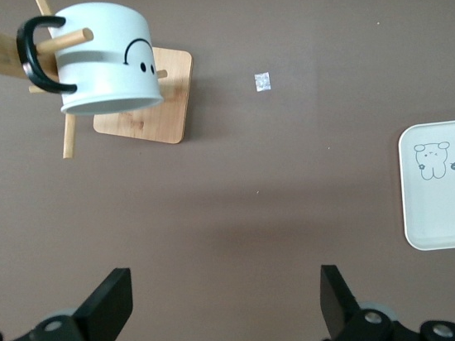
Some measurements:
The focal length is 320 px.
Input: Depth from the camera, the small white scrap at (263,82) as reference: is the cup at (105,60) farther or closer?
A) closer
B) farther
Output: A
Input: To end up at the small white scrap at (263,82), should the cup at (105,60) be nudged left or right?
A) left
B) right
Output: B
